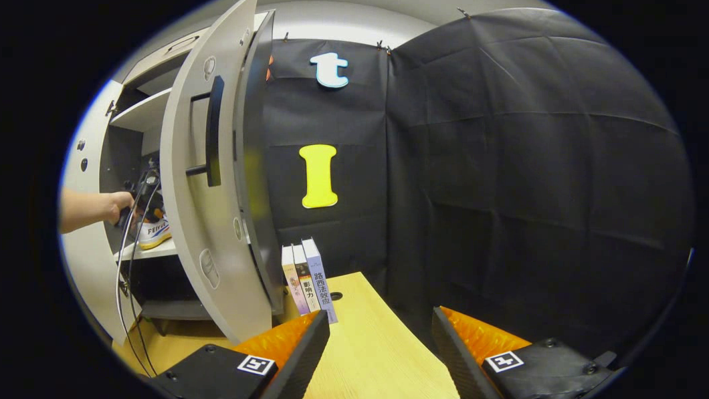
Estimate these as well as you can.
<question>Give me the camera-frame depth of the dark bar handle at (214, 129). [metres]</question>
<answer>0.178</answer>
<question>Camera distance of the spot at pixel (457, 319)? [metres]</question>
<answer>0.101</answer>
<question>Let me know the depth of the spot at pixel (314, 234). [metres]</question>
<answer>0.875</answer>
